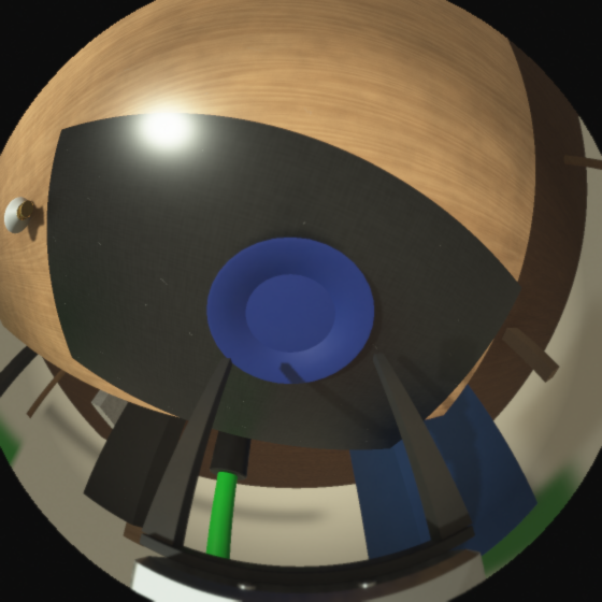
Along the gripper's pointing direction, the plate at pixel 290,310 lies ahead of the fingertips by 4.9 centimetres.
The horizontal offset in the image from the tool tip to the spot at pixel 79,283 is 28.4 centimetres to the left.
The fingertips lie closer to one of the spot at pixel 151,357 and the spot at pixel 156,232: the spot at pixel 156,232.
